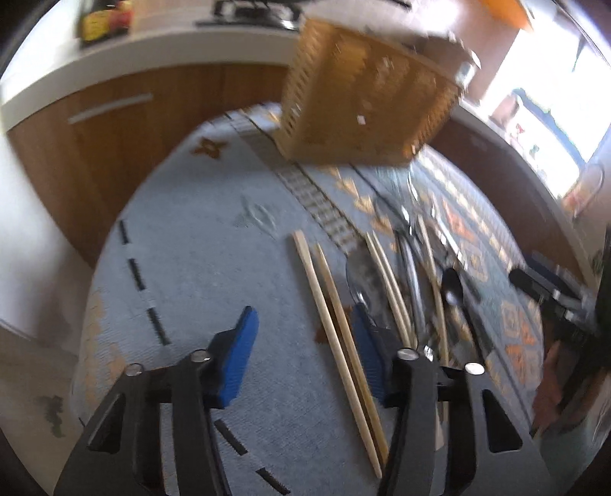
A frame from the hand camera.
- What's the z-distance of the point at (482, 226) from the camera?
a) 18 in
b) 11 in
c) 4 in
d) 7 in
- b)
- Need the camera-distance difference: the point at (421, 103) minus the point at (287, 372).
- 2 in
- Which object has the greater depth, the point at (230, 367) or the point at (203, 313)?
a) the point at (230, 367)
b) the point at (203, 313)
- b)
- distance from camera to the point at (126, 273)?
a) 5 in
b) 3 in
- a)
